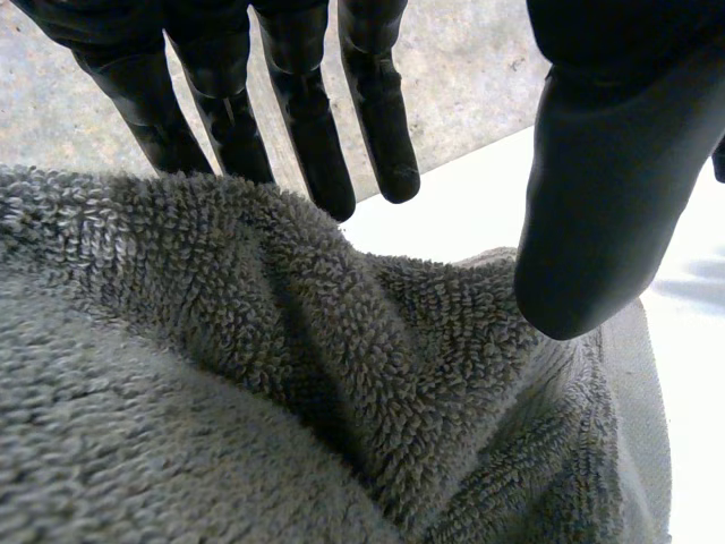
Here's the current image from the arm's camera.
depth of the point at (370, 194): 73 cm
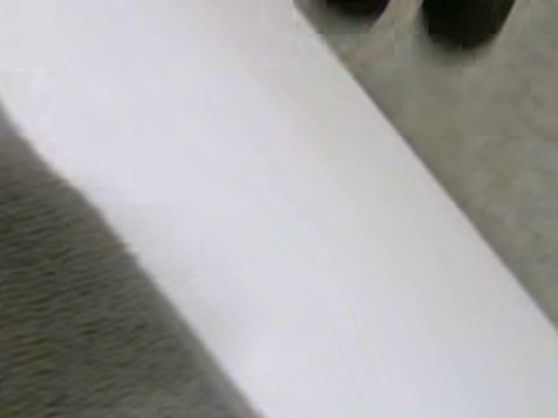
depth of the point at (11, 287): 27 cm
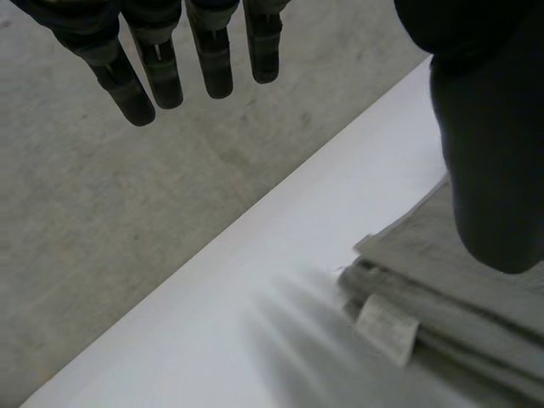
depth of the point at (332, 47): 73 cm
